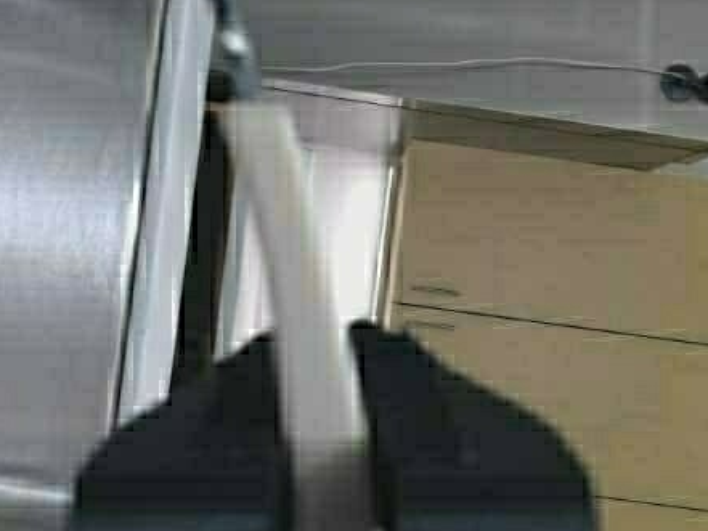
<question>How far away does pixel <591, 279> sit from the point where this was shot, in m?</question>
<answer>1.89</answer>
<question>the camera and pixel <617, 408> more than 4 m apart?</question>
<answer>no</answer>
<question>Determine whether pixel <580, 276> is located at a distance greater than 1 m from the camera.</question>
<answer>yes</answer>
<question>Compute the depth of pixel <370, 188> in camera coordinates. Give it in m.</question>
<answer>2.07</answer>
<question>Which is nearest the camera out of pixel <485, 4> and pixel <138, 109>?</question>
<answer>pixel <138, 109></answer>
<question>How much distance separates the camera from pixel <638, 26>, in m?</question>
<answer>1.82</answer>
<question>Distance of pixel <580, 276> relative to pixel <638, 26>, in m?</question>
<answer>0.43</answer>
